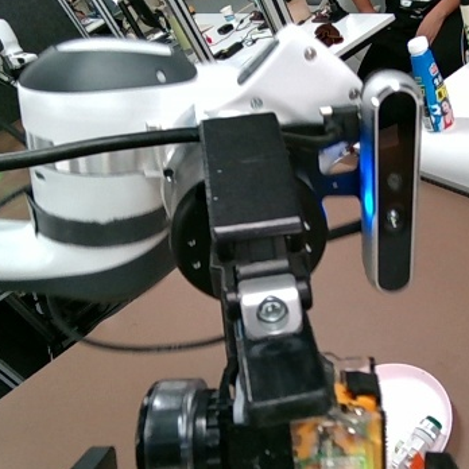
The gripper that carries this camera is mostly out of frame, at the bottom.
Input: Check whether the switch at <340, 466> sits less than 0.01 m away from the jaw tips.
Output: Nope.
